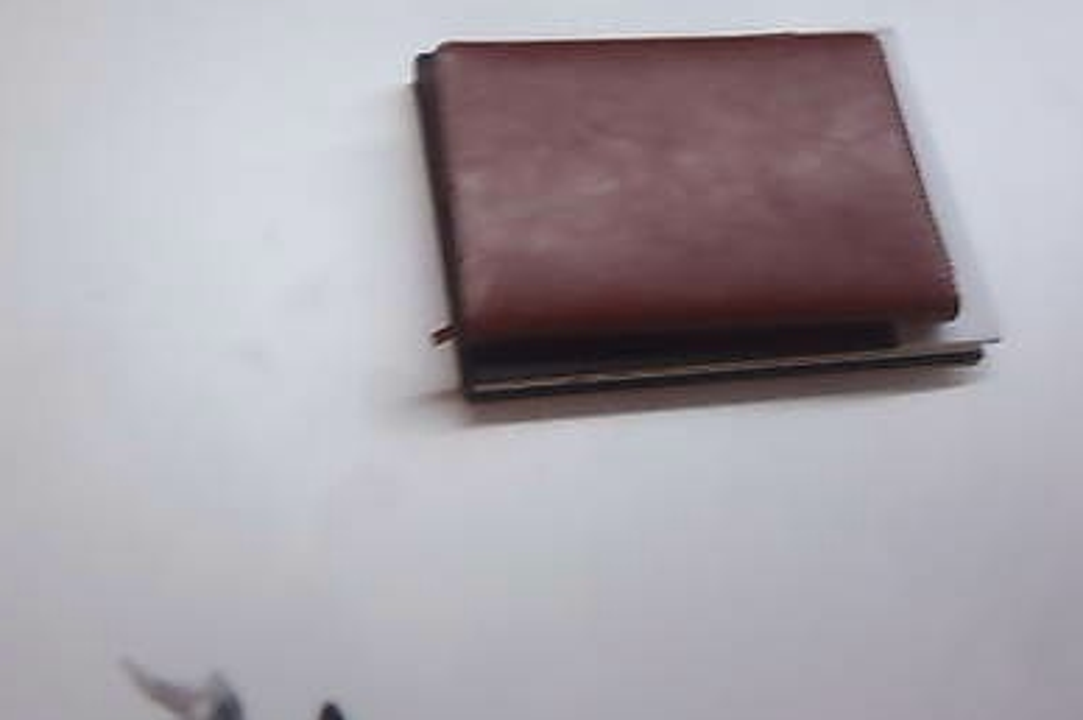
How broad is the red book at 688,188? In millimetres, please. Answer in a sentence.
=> The true width of the red book at 688,188 is 223 millimetres.
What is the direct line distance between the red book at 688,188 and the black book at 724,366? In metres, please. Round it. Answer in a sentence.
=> In the real scene, the red book at 688,188 and the black book at 724,366 are separated by 0.08 metres, point to point.
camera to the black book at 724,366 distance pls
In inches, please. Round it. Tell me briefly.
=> The depth of the black book at 724,366 is 22 inches.
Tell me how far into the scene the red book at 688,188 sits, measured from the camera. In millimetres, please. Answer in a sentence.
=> The red book at 688,188 lies at roughly 570 millimetres from the camera.
